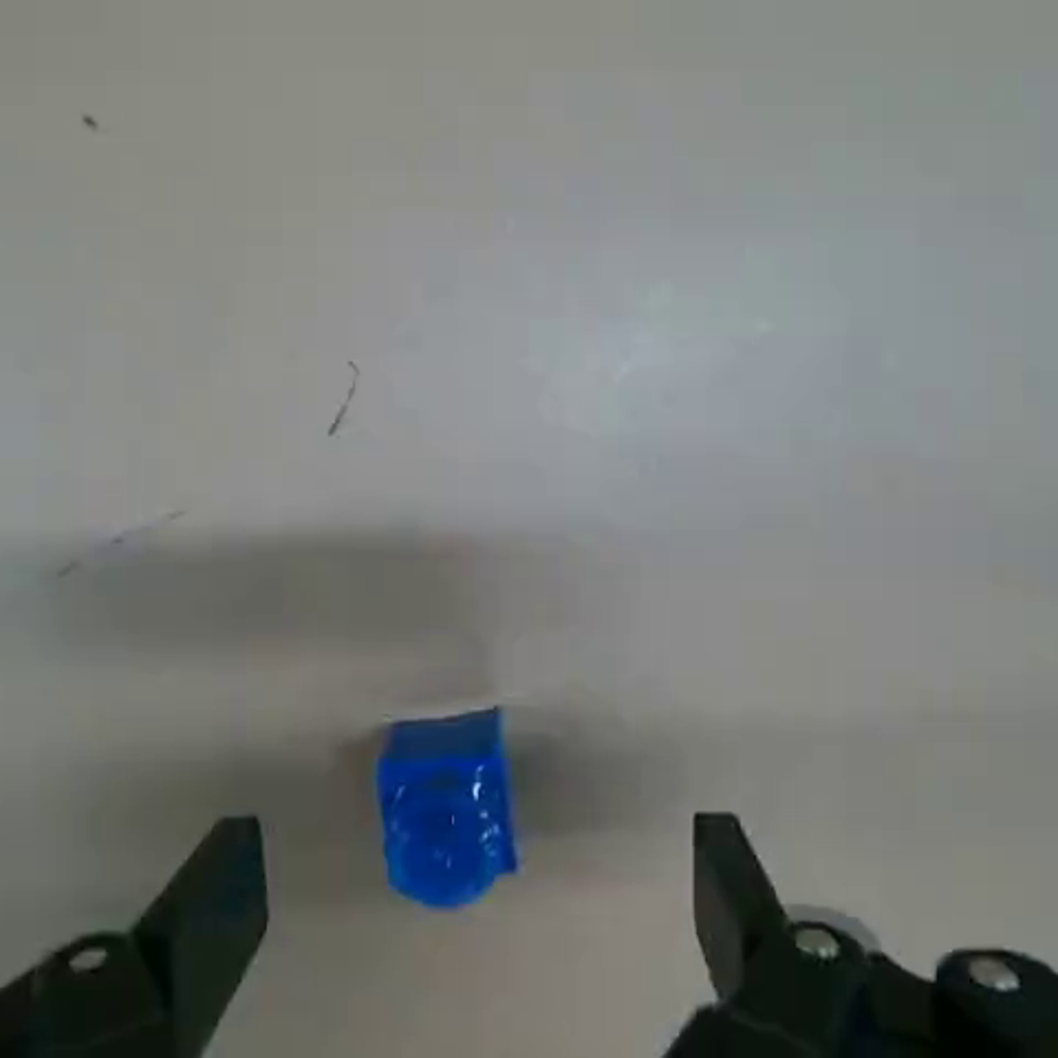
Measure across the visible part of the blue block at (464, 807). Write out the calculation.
True size ≈ 3.0 cm
Edges: (382, 817), (511, 803)
Size in the image = √((511 - 382)² + (817 - 803)²) = 130 px
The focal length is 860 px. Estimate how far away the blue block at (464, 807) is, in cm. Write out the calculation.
Distance = focal length · true size / size in the image = 860 · 3.0 / 130 = 19.8 cm
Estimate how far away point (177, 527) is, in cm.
22.8
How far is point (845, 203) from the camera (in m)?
0.230
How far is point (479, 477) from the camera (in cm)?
23.1
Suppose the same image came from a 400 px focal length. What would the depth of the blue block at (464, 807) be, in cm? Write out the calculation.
Distance = focal length · true size / size in the image = 400 · 3.0 / 130 = 9.2 cm
